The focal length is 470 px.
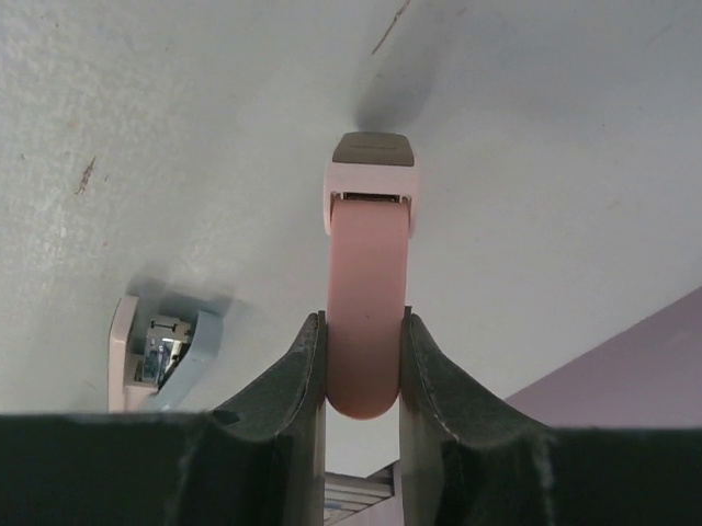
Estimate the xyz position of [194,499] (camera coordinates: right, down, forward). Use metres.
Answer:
(-0.010, 0.015, 0.030)

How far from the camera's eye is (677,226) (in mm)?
234

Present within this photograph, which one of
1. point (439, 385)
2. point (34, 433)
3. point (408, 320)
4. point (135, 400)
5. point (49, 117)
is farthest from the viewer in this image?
point (135, 400)

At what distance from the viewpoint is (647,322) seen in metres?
0.316

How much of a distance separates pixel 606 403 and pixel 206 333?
29.4cm

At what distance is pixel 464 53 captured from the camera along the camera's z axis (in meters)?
0.166

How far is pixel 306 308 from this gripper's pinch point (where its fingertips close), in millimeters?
131

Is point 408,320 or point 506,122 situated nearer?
point 408,320

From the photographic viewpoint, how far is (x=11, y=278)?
0.250m

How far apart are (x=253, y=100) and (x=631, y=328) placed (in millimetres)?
293

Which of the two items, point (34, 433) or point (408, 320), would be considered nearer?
point (34, 433)

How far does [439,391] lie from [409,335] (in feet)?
0.113

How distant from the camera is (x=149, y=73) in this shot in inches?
6.70

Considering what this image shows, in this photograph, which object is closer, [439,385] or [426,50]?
[439,385]

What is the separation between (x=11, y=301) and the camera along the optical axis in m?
0.264

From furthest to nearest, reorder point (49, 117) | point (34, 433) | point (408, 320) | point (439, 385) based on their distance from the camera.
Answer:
point (49, 117) > point (408, 320) > point (439, 385) > point (34, 433)

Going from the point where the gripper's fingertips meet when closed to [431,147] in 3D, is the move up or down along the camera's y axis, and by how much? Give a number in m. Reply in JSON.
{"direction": "up", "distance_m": 0.065}

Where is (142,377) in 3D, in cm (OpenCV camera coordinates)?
(-12.1, 6.7, 27.9)

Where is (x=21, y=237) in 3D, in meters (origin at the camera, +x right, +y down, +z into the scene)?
(-0.155, -0.012, 0.228)

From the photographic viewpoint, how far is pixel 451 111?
183 millimetres

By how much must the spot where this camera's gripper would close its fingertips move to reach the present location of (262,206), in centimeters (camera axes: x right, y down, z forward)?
(-4.5, -4.3, 6.8)

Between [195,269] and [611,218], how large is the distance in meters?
0.212

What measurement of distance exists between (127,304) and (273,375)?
7.45 inches

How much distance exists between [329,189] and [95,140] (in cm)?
11.2

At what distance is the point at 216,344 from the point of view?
0.866 feet

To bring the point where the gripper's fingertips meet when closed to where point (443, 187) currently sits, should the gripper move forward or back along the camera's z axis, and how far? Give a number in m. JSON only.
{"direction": "forward", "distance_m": 0.063}

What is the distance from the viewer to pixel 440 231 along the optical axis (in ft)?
0.764
